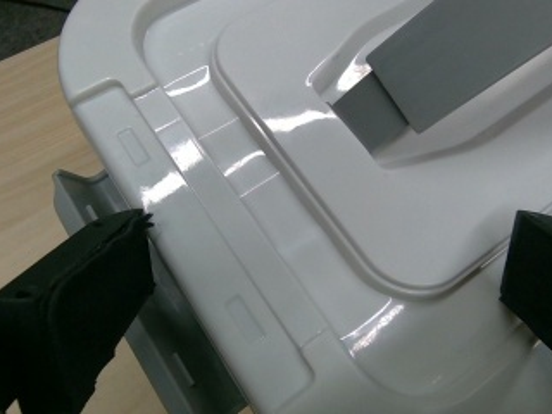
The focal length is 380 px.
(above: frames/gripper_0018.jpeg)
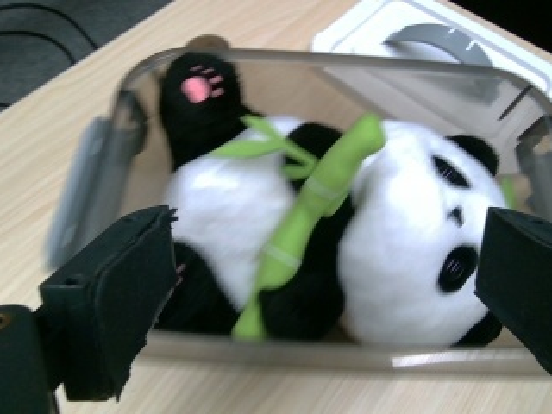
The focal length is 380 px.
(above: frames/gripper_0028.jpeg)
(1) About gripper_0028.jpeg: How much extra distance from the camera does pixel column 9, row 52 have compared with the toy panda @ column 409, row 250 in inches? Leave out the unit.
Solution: 42.7
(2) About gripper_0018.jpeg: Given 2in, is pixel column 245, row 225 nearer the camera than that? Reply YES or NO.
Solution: NO.
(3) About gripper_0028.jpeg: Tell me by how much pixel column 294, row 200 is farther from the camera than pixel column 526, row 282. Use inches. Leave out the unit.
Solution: 4.5
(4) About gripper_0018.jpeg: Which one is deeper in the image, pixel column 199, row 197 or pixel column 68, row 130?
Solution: pixel column 68, row 130
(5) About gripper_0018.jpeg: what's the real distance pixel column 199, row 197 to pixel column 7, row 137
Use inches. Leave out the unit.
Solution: 8.7
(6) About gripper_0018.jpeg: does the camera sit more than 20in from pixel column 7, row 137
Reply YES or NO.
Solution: NO.
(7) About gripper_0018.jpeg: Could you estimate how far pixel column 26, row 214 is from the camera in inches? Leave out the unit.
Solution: 9.1
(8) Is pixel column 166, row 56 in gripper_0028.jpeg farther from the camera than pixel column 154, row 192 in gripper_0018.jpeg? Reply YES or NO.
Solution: YES.
